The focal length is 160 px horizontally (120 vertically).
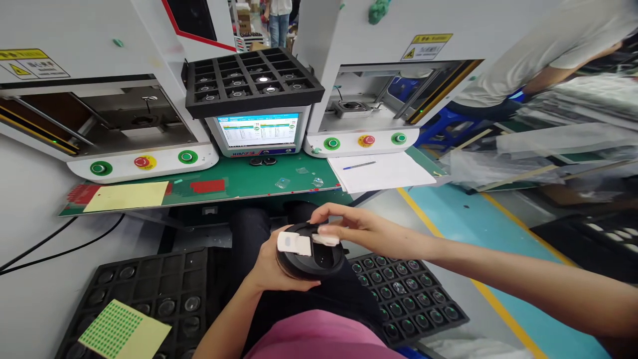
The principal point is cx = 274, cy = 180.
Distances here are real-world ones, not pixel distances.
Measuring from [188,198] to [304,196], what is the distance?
66.6 centimetres

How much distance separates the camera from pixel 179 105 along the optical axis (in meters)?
0.374

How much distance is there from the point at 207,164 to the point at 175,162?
0.325 ft

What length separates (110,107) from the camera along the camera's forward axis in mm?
650

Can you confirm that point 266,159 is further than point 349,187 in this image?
Yes

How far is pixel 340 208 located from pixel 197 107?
38.2 centimetres

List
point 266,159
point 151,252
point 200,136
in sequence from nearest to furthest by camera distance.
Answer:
point 200,136
point 266,159
point 151,252

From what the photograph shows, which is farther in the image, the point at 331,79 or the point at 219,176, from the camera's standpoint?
the point at 219,176

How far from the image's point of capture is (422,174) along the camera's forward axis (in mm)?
541

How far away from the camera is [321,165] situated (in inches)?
22.26

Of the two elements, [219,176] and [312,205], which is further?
[312,205]

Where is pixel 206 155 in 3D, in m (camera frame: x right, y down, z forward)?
(-0.223, -0.108, 0.520)

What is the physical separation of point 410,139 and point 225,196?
0.701m

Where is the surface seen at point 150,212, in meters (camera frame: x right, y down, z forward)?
(-0.532, 0.184, 0.685)

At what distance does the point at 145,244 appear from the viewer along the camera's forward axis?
81.3 cm

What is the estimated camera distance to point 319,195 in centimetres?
99.1

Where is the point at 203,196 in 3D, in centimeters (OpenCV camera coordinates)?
(-21.9, 6.5, 48.9)

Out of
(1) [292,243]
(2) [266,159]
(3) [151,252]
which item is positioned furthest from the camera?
(3) [151,252]

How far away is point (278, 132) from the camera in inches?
19.15

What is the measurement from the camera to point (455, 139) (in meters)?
1.438

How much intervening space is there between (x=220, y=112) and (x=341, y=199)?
922 mm

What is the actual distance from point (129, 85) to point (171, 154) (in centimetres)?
23.2

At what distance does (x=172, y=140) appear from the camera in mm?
537
